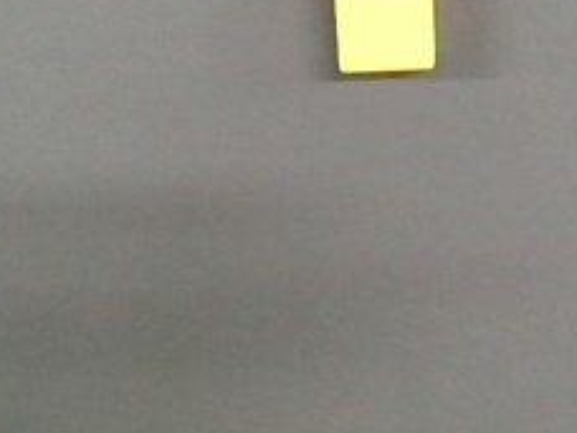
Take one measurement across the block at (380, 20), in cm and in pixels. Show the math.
Physical size ≈ 5.3 cm
Edges: (336, 23), (437, 18)
Size in pixels = √((437 − 336)² + (23 − 18)²) = 101 px
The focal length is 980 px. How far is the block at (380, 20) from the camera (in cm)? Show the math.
Depth = focal length × physical size ÷ size in pixels = 980 × 5.3 ÷ 101 = 51.4 cm
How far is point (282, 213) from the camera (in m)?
0.59
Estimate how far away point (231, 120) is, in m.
0.58
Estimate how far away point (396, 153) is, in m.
0.58
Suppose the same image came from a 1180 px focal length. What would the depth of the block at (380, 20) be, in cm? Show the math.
Depth = focal length × physical size ÷ size in pixels = 1180 × 5.3 ÷ 101 = 61.9 cm
